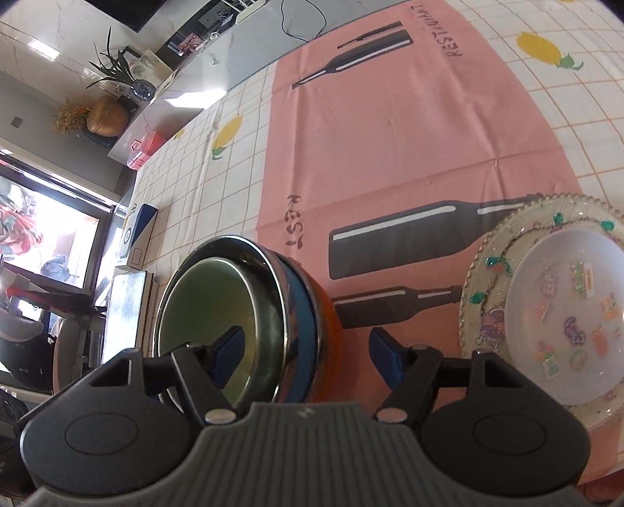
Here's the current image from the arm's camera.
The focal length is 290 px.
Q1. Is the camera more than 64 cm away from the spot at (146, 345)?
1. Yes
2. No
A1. 2. No

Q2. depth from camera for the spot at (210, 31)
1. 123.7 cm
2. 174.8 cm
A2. 1. 123.7 cm

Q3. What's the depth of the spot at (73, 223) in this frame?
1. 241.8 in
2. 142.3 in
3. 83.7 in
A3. 3. 83.7 in

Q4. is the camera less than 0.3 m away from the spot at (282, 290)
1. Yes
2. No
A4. 1. Yes

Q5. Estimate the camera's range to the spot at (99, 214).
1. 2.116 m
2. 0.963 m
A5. 1. 2.116 m

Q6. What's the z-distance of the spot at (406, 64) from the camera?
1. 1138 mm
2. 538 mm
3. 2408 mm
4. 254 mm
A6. 4. 254 mm

